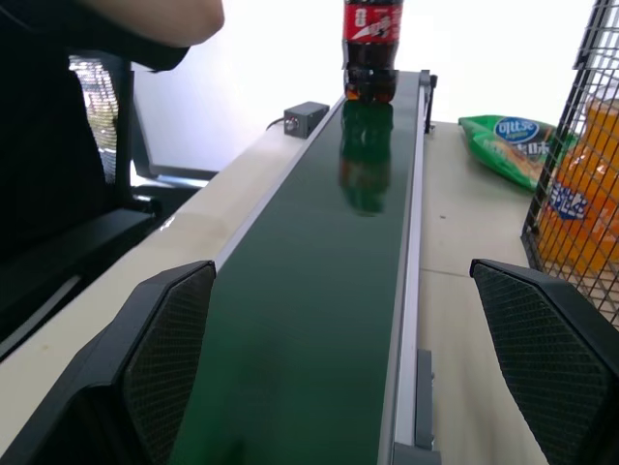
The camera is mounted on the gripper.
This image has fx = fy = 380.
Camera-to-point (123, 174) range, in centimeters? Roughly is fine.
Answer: 68 centimeters
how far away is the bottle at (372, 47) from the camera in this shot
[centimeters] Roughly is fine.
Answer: 37 centimeters
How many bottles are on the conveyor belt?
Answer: One
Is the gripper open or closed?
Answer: Open
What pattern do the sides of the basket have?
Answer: A wire grid
